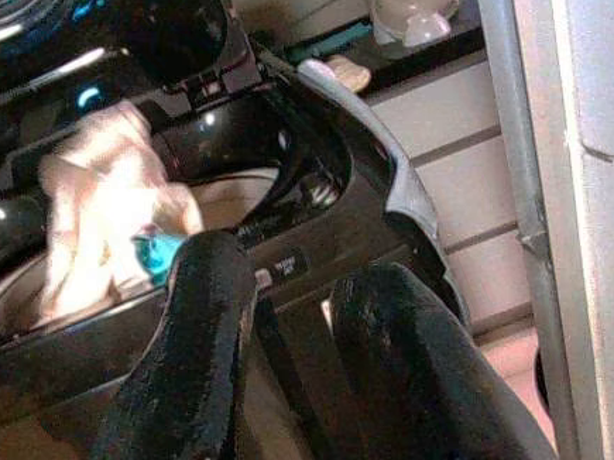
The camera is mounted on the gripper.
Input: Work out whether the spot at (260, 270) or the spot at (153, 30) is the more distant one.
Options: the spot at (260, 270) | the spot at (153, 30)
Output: the spot at (153, 30)
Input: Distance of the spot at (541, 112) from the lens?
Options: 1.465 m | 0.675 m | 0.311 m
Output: 0.311 m
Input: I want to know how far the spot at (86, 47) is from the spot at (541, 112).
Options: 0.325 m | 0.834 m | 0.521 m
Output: 0.521 m
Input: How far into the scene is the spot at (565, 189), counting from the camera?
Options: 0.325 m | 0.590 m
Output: 0.325 m
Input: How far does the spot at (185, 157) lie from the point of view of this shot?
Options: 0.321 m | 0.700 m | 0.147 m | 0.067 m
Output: 0.700 m
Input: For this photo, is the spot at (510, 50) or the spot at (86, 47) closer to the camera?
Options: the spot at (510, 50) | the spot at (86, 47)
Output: the spot at (510, 50)
